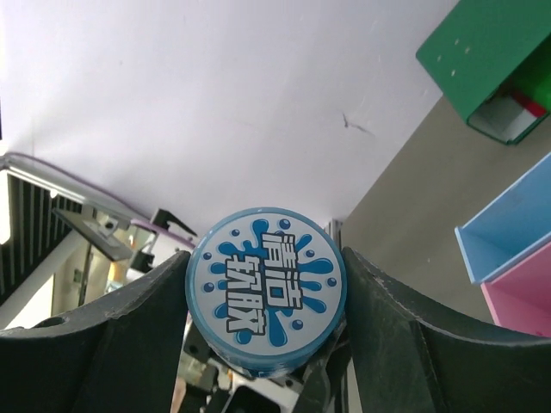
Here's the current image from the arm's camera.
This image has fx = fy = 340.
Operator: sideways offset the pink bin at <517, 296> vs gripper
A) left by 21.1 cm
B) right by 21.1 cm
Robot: B) right by 21.1 cm
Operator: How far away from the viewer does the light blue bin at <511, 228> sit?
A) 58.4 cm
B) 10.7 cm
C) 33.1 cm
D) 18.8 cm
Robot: C) 33.1 cm
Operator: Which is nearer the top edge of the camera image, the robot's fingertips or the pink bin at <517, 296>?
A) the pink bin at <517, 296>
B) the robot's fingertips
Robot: B) the robot's fingertips
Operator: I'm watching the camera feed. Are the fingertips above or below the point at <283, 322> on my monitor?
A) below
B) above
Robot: B) above
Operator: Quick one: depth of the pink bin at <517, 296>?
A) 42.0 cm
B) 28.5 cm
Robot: B) 28.5 cm
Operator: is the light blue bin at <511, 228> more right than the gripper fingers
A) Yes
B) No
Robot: A) Yes
